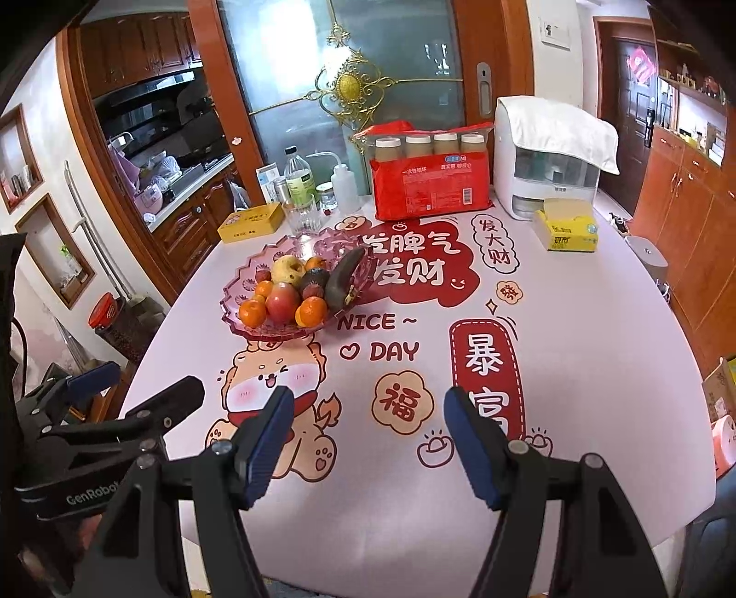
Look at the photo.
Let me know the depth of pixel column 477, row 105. 53.5 centimetres from the camera.
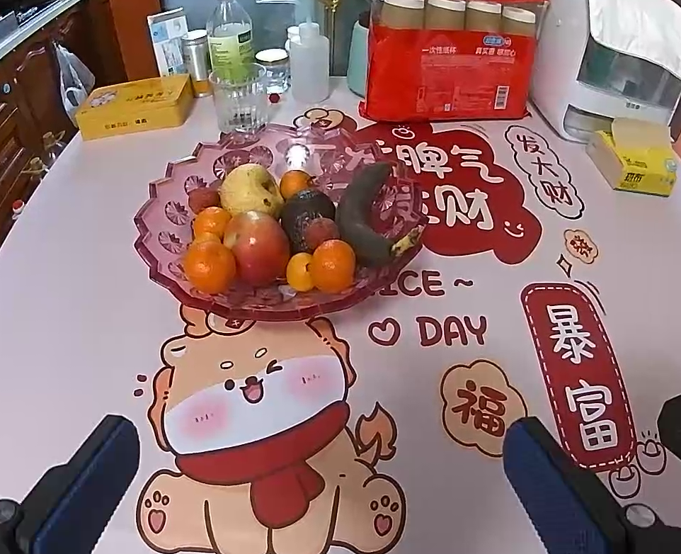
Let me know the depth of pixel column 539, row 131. 65.1 centimetres from the camera.
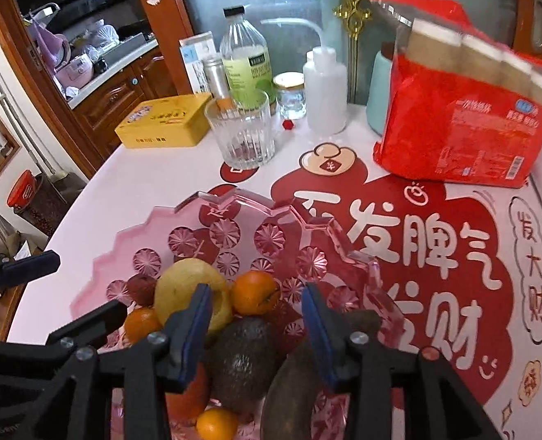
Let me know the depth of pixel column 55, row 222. 93.1 centimetres from the camera.
